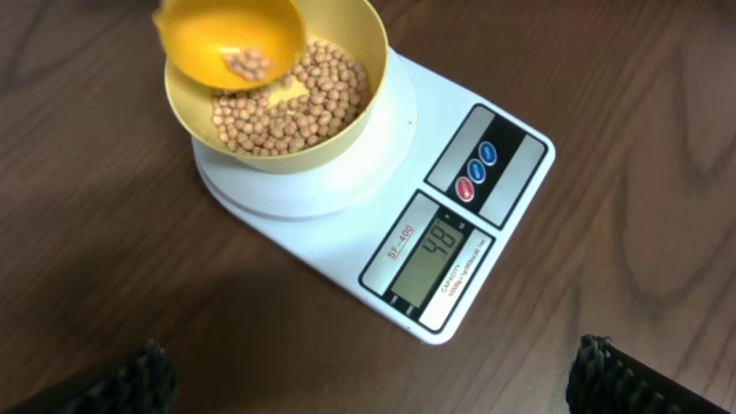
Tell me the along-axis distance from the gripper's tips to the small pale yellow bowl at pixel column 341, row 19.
About 215 mm.

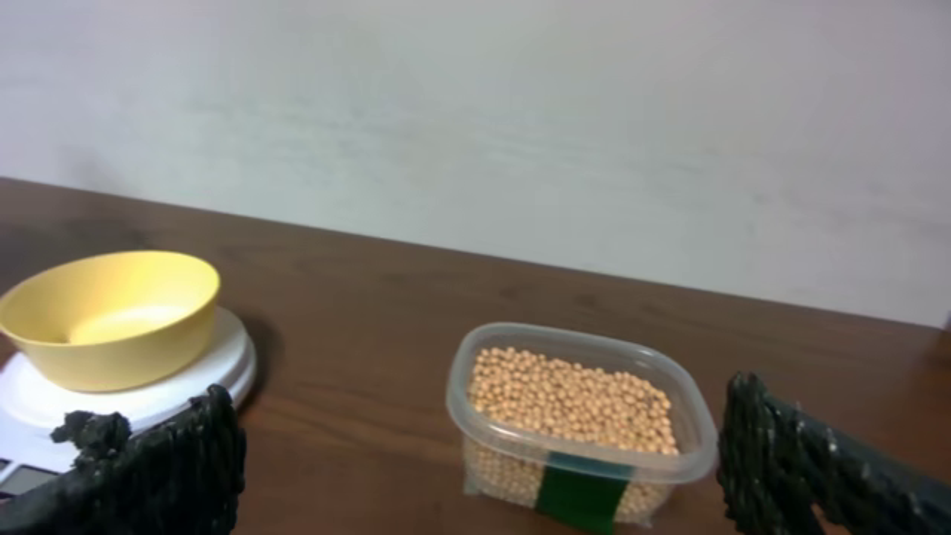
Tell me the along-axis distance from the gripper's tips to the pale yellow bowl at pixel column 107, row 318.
About 227 mm.

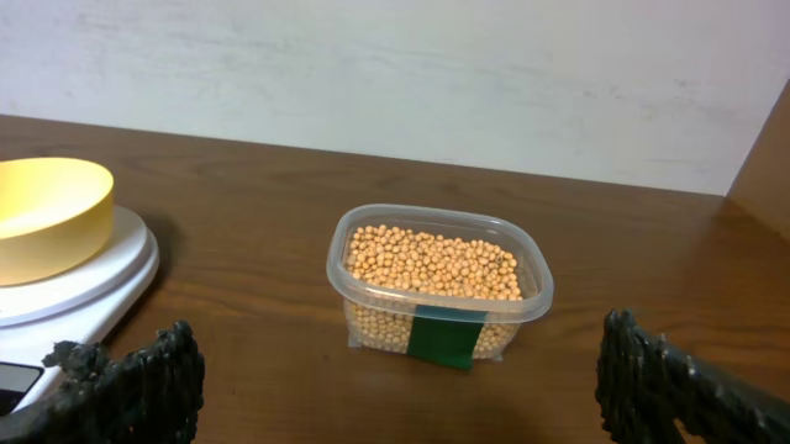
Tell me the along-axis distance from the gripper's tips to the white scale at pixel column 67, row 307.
About 143 mm.

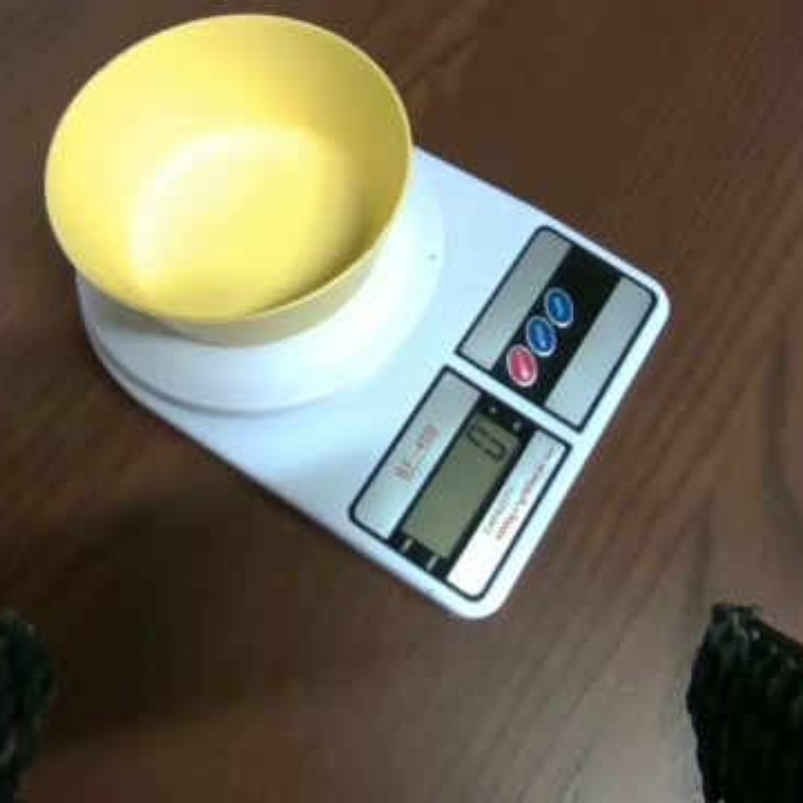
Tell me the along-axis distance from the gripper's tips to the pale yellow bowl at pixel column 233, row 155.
About 220 mm.

